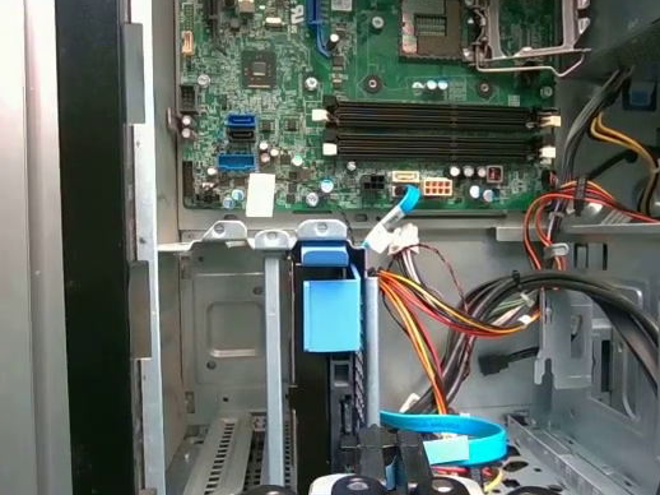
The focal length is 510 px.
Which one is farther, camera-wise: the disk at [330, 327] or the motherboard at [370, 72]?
the motherboard
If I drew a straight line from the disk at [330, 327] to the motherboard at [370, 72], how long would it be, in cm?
20.2 centimeters
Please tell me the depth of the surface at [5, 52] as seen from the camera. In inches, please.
12.7 inches
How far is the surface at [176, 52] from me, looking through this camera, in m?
0.316 meters
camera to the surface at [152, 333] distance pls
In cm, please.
17.1 centimeters
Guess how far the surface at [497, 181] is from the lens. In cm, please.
32.7 centimeters
